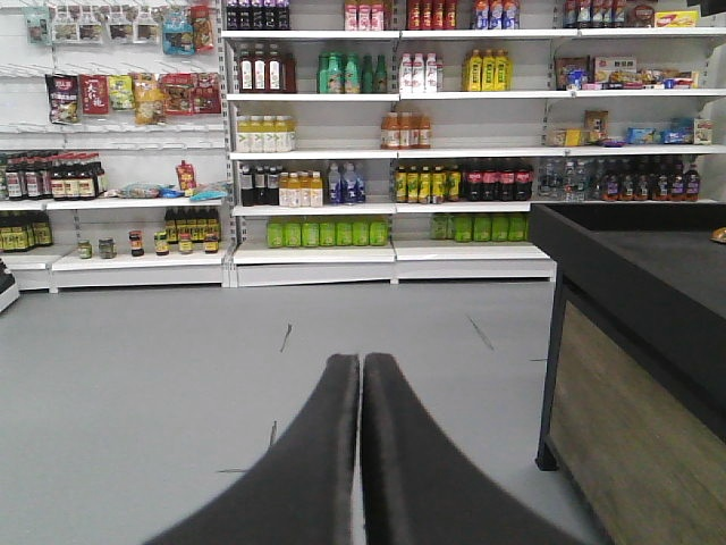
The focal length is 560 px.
Operator: In this picture, how far from the camera is the stand at [635, 295], in meters?
Robot: It's about 0.94 m away.
Operator: What depth does the camera see point [157, 77] at, in meters?
Robot: Approximately 3.02 m.
Operator: what depth is point [202, 98] at
Give it in meters.
Robot: The camera is 2.95 m from point [202, 98].
Operator: i need the depth for point [372, 135]
Give it in meters.
Robot: 3.18 m from the camera.
